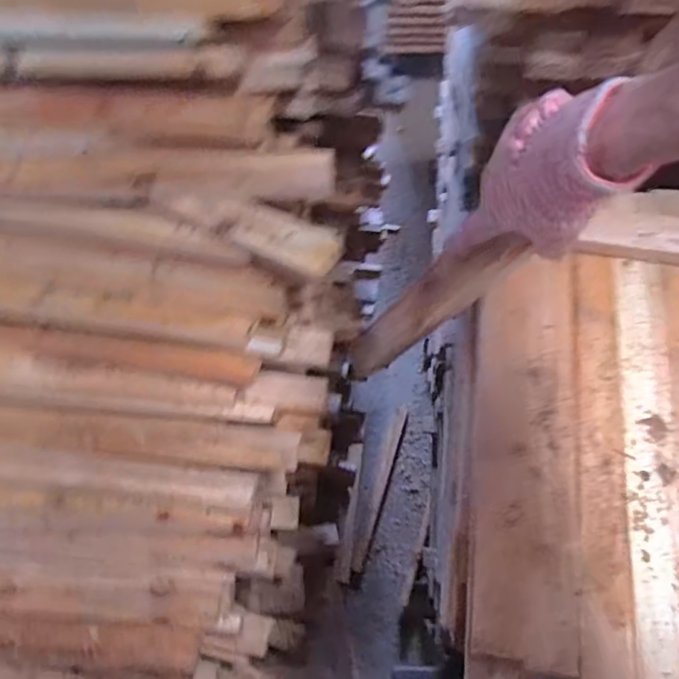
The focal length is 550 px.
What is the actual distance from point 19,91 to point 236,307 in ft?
0.911

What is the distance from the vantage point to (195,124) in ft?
1.774

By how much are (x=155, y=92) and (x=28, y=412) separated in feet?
1.257

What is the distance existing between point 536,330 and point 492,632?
0.271 metres

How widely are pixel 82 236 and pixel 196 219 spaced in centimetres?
12.9

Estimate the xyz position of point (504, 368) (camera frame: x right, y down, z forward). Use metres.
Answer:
(0.154, 0.029, 0.508)

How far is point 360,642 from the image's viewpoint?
1478 mm

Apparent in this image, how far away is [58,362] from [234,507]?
0.263 meters

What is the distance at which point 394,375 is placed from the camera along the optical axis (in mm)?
1738

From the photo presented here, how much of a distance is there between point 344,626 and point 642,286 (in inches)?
51.80

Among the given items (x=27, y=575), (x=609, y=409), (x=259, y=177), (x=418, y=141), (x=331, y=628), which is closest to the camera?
(x=609, y=409)

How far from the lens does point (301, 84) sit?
1.874 ft

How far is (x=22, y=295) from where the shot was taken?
617mm

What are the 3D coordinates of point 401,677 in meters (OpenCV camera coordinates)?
(0.124, 0.666, 1.040)

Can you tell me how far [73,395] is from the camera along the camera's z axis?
626mm

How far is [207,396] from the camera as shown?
640mm

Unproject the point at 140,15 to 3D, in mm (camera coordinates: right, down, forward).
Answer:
(-171, -279, 503)

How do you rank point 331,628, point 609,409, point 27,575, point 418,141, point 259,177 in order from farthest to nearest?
point 418,141, point 331,628, point 27,575, point 259,177, point 609,409

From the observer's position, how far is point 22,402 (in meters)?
0.649

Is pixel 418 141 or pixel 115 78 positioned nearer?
pixel 115 78

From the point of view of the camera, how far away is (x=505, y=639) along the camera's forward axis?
0.425 metres

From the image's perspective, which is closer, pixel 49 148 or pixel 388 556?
pixel 49 148

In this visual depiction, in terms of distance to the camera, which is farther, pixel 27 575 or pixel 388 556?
pixel 388 556
